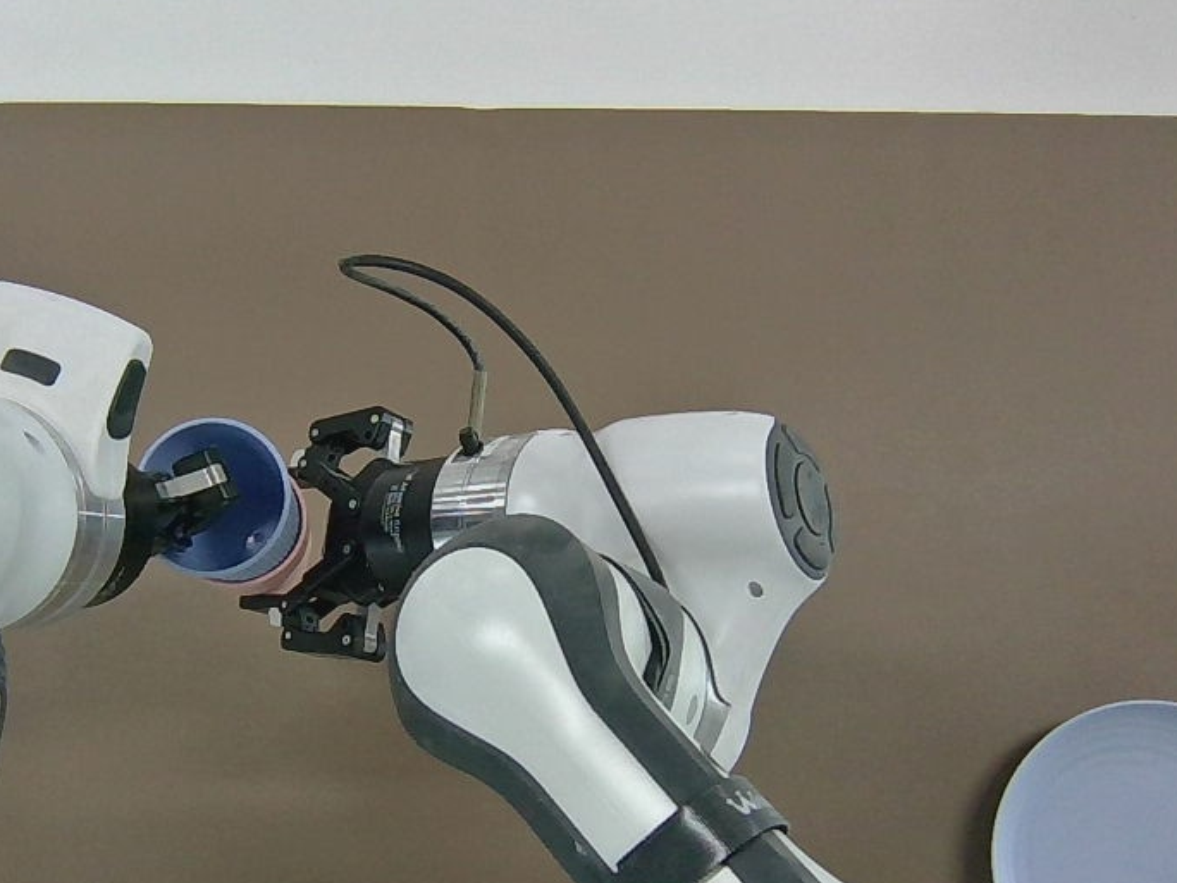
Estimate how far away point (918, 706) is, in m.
0.849
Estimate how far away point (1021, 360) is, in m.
0.880
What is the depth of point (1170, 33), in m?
0.912
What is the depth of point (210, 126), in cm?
89.2
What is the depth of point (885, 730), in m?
0.848
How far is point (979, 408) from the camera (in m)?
0.878
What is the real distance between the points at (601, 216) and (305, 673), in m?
0.408
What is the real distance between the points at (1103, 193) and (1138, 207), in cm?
2.8
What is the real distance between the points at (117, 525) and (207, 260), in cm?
48.7
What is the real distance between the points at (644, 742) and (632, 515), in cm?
13.9
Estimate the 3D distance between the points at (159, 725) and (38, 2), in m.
0.569
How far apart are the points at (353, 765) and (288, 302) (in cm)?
34.9
